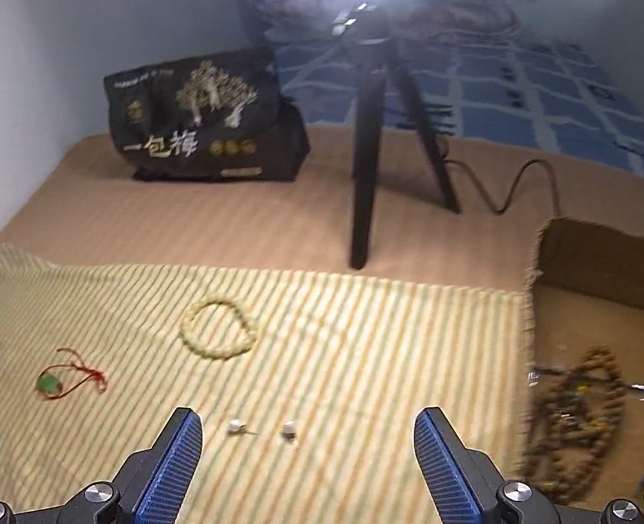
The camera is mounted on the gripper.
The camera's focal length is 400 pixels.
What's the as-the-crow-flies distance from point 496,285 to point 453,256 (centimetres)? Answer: ~4.5 centimetres
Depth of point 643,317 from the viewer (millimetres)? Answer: ~229 millimetres
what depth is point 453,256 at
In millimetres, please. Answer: ~310 millimetres
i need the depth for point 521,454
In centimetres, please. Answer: ~13.2 centimetres
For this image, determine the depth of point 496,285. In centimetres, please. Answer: ~28.2 centimetres
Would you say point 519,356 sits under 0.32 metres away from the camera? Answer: yep
